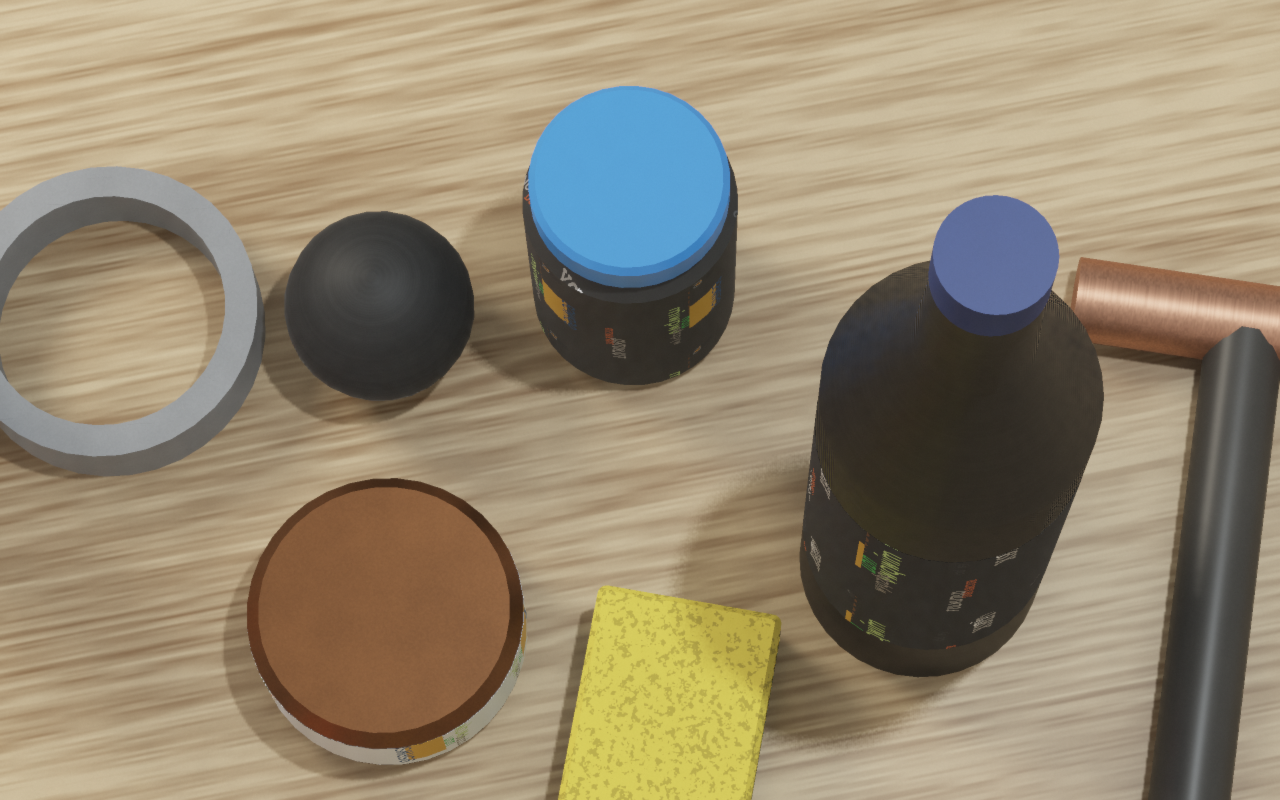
Question: For the bottle located at column 948, row 446 and the can located at column 387, row 621, whose distance to the camera is larger?
Answer: Farther: the can

Question: Find the depth of the jar located at column 631, row 235. A rough figure will do.
Answer: 1078 millimeters from the camera.

Question: The jar located at column 631, row 235 and the bottle located at column 948, row 446: distance? A rough figure will do.
Answer: Somewhere around 164 millimeters.

Question: What's the depth of the point at column 318, row 710 in this frame? A rough figure will do.
Answer: Around 1117 millimeters.

